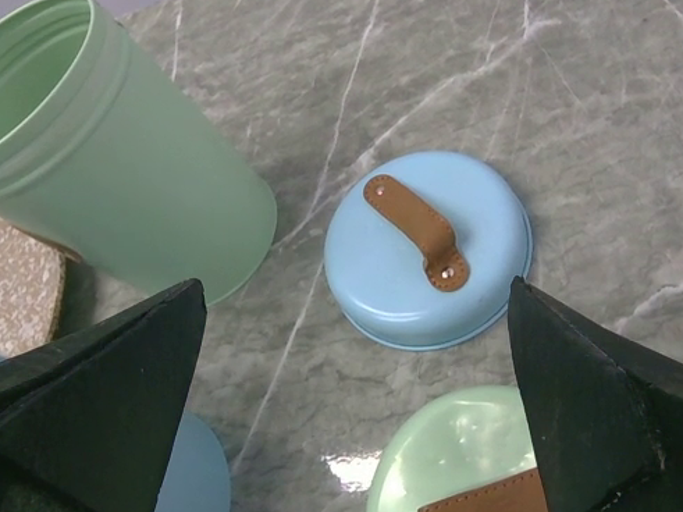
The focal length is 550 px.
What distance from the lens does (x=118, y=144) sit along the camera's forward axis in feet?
0.804

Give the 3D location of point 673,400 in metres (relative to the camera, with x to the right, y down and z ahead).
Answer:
(0.042, 0.018, 0.067)

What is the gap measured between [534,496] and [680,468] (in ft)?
0.493

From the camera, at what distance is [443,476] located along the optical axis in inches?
8.72

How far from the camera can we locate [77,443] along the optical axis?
0.090 meters

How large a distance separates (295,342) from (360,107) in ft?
0.539

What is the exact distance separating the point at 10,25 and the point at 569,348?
0.304 m

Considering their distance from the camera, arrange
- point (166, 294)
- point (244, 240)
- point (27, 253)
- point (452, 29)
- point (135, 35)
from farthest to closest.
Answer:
1. point (135, 35)
2. point (27, 253)
3. point (452, 29)
4. point (244, 240)
5. point (166, 294)

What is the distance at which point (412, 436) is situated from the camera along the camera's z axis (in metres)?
0.234

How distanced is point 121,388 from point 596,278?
218 millimetres

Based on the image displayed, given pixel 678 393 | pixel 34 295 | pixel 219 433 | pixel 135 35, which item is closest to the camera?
pixel 678 393

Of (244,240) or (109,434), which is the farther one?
(244,240)

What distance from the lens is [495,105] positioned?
32.0 cm

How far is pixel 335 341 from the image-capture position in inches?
11.62

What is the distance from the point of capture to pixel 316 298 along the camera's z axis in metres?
0.313

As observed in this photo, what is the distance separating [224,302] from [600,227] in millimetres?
217

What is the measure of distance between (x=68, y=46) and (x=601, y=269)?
295 mm

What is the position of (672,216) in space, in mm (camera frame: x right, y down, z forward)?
(157, -19, 248)

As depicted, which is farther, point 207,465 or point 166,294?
point 207,465

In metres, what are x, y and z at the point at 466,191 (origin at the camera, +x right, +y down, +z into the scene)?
(0.063, -0.033, 0.272)

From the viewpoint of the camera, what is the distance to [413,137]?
1.099 ft

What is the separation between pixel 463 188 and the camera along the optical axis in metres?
0.274

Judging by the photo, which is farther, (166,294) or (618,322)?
(618,322)
